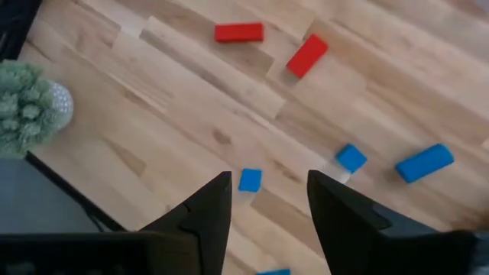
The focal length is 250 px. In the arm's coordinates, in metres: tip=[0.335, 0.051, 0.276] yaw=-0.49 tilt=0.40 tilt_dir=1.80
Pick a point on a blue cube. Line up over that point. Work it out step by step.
Blue cube: at (350, 157)
Going straight down, the gripper lands at: (305, 138)
Offset right in the picture ≈ 0.064 m
Offset up in the picture ≈ -0.025 m
Picture right, in the arm's axes = (cos(yaw), sin(yaw)) = (cos(-0.49), sin(-0.49)) = (0.882, -0.471)
Picture up, in the arm's axes = (-sin(yaw), cos(yaw)) = (0.471, 0.882)
Move = offset right × picture right + offset up × picture up = 0.064 × (0.882, -0.471) + (-0.025) × (0.471, 0.882) = (0.045, -0.052) m
Target = tip + move = (0.335, 0.051) + (0.045, -0.052) = (0.380, -0.001) m
Length of the move = √(0.045² + (-0.052)²) = 0.069 m
Already lined up (within 0.02 m)? 0.069 ≥ 0.02, so no
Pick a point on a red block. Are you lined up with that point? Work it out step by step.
Red block: at (313, 49)
Going straight down, the gripper lands at: (305, 138)
Offset right in the picture ≈ 0.010 m
Offset up in the picture ≈ 0.131 m
Picture right, in the arm's axes = (cos(yaw), sin(yaw)) = (cos(-0.49), sin(-0.49)) = (0.882, -0.471)
Picture up, in the arm's axes = (-sin(yaw), cos(yaw)) = (0.471, 0.882)
Move = offset right × picture right + offset up × picture up = 0.010 × (0.882, -0.471) + 0.131 × (0.471, 0.882) = (0.071, 0.111) m
Target = tip + move = (0.335, 0.051) + (0.071, 0.111) = (0.406, 0.162) m
Length of the move = √(0.071² + 0.111²) = 0.132 m
Lined up (within 0.02 m)? 0.132 ≥ 0.02, so no
